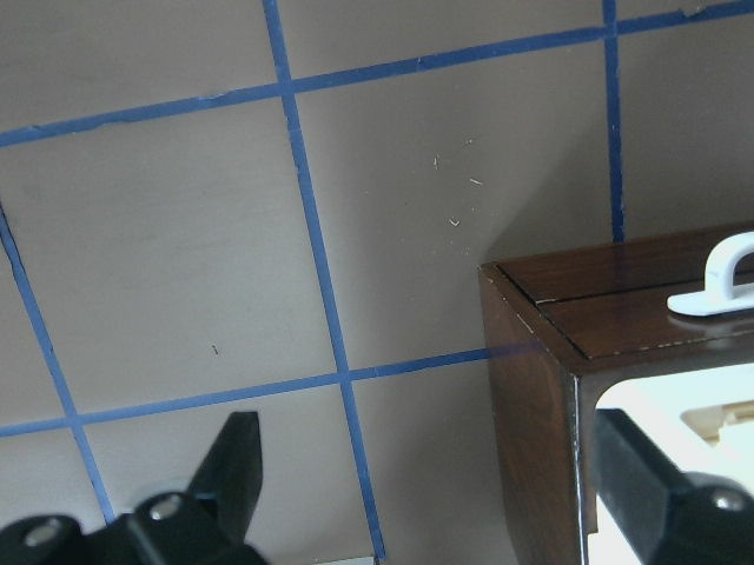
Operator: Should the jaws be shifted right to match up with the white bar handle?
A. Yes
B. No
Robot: A
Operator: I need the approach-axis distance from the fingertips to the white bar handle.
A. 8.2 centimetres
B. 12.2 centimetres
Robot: B
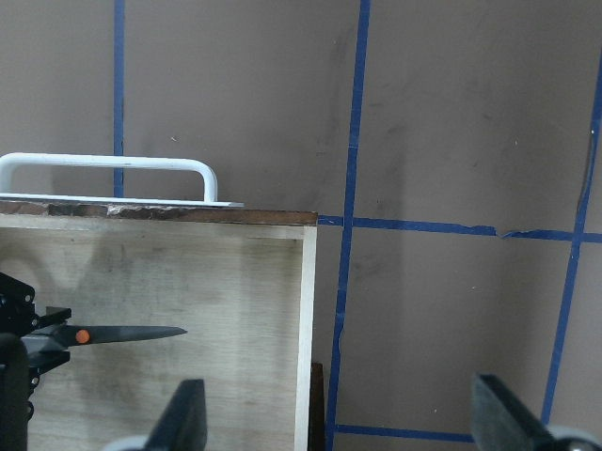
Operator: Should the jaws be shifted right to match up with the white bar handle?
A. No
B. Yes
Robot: A
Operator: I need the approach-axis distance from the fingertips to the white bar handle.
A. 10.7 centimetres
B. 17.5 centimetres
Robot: B
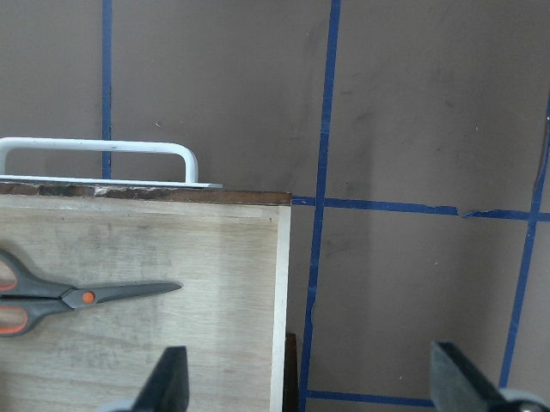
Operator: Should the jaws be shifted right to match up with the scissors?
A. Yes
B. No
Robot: B
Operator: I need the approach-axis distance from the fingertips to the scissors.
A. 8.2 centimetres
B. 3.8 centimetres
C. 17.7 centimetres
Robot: C
